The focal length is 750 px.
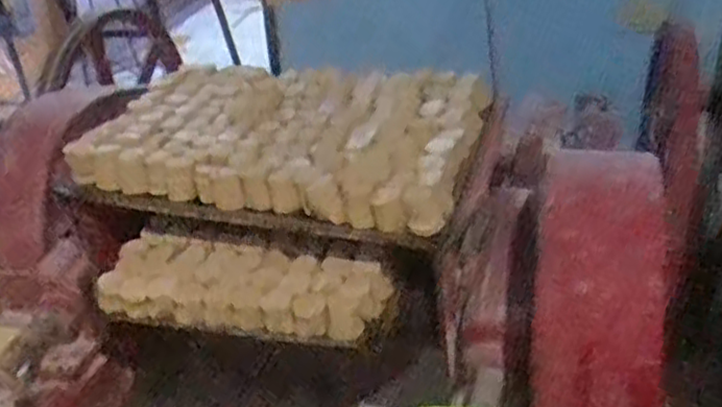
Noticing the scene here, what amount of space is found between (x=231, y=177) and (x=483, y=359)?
13.20 inches

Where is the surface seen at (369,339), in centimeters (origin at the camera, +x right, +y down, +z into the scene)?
(0.9, 14.1, 78.2)

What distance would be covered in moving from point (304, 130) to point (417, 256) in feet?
0.807

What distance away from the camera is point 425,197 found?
2.508 ft

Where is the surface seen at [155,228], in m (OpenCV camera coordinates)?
(-0.242, 0.029, 0.888)

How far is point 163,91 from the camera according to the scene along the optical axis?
3.397 feet

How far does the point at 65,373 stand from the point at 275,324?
32.2cm

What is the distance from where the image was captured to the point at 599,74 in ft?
3.927

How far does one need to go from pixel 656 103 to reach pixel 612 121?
0.099 metres

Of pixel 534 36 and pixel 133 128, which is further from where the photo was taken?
pixel 534 36

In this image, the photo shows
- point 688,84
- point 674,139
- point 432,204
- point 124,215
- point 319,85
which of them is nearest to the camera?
point 432,204

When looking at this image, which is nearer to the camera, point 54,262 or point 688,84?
point 54,262

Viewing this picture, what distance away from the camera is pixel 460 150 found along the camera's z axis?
85.0 cm

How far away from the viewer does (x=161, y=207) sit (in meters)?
0.853

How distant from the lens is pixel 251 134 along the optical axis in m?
0.924

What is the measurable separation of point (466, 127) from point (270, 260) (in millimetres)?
277

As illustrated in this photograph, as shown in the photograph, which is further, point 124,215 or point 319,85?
point 319,85

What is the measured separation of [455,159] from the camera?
2.716 feet

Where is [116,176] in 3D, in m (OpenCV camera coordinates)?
(-0.282, -0.031, 0.868)

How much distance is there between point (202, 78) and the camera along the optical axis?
1.082 m

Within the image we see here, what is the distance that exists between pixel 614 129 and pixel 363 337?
2.516ft

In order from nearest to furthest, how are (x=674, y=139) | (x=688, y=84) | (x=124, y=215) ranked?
(x=124, y=215), (x=688, y=84), (x=674, y=139)

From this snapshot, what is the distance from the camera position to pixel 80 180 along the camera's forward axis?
89.0 centimetres
